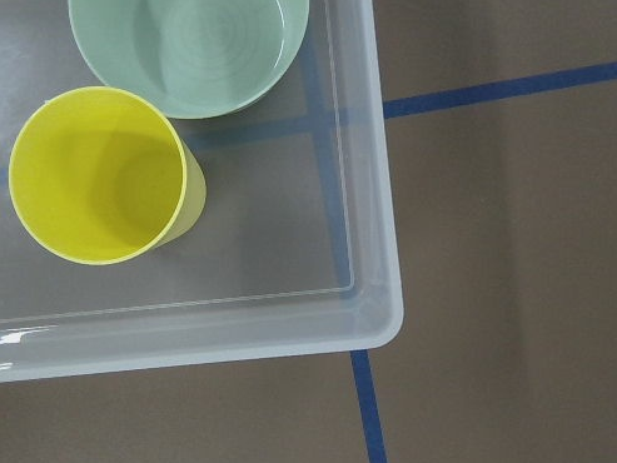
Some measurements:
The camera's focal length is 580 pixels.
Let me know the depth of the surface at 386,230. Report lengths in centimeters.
About 23.9 centimeters from the camera.

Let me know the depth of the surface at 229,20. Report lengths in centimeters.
About 33.6 centimeters from the camera.

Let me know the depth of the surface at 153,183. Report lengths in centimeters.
About 33.5 centimeters from the camera.

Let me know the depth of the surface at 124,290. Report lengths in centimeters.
About 33.6 centimeters from the camera.

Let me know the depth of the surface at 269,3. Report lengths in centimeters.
About 33.5 centimeters from the camera.

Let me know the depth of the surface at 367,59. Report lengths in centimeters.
About 24.1 centimeters from the camera.

